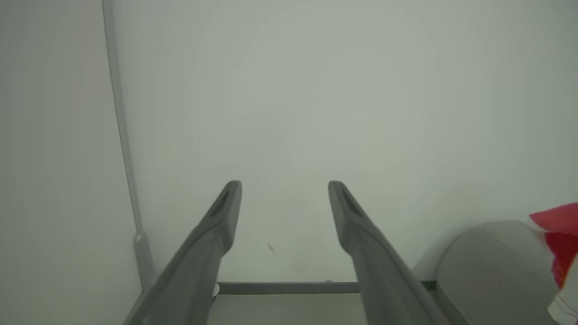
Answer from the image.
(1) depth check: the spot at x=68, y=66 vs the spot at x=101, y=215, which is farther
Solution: the spot at x=101, y=215
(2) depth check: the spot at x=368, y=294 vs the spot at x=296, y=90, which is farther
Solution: the spot at x=296, y=90
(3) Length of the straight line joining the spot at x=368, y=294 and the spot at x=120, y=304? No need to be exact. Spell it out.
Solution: twenty-five inches
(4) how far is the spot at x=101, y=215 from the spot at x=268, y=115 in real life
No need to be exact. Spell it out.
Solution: fifteen inches
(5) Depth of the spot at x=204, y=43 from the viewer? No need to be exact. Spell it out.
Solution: seventeen inches
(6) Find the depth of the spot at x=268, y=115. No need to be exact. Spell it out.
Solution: nineteen inches
